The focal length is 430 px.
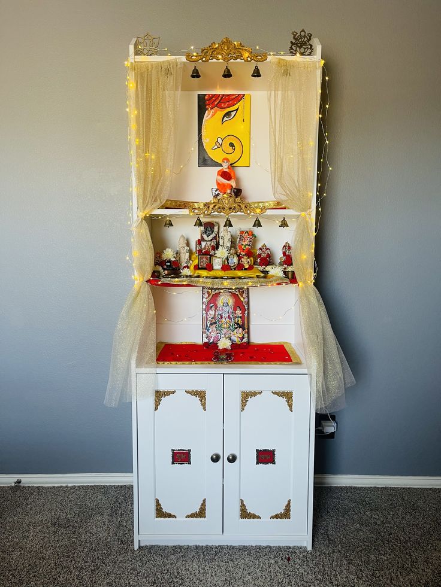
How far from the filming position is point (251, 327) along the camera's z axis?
2.49m

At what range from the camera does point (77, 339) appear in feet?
8.39

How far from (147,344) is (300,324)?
78cm

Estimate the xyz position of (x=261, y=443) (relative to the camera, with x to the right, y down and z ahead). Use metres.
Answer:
(0.20, 0.71, 2.05)

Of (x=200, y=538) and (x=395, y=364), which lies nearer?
(x=200, y=538)

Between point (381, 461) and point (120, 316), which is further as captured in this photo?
point (381, 461)

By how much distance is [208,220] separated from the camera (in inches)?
94.7

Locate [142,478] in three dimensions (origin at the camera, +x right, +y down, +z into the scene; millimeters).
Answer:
(-375, 888, 2072)

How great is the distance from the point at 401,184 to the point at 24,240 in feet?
7.15

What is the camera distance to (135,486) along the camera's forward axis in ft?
6.79

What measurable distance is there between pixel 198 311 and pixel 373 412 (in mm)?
1215

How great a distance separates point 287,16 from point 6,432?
9.40 feet

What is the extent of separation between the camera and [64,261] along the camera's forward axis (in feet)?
8.23

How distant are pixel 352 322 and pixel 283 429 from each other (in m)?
0.83

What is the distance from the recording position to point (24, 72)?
238 cm

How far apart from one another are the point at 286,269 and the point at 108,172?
44.9 inches

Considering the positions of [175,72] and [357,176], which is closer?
[175,72]

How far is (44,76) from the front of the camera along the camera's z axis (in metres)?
2.38

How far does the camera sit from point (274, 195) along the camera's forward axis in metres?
2.07

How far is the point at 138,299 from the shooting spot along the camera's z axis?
2.05 metres

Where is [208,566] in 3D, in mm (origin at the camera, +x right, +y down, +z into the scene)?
(-57, 1264, 1997)
